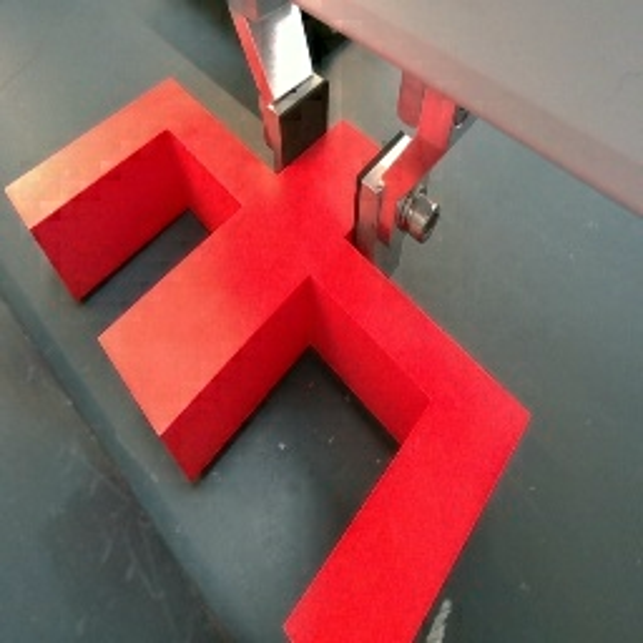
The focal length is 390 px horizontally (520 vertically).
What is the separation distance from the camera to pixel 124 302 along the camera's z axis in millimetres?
151

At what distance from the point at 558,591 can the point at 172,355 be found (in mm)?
125

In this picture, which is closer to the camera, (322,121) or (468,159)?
(322,121)

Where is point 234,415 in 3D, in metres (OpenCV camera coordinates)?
(-0.026, 0.024, 0.130)

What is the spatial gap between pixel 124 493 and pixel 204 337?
42mm

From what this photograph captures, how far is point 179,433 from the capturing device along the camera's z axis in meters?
0.11

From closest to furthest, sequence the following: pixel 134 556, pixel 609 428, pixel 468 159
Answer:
1. pixel 134 556
2. pixel 609 428
3. pixel 468 159

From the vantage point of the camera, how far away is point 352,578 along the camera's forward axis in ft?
0.28

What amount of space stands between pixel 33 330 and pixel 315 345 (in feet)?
0.35

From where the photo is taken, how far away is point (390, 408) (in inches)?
4.97

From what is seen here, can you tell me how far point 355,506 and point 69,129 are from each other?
0.18 metres

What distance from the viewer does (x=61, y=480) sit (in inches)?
4.33

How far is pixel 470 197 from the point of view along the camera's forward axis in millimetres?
173

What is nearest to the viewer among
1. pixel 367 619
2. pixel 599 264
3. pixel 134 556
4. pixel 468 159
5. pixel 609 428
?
pixel 367 619

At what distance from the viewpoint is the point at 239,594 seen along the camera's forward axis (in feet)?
0.37

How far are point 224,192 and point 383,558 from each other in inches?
4.14

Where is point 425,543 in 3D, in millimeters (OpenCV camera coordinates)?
(26, 39, 90)

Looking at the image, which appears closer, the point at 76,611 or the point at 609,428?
the point at 76,611

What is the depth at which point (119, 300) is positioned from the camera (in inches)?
5.98

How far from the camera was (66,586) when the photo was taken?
0.10 m

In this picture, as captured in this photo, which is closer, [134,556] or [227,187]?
[134,556]

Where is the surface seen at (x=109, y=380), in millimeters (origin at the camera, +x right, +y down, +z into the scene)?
(-73, 16, 138)

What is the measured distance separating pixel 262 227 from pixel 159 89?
7.5 cm
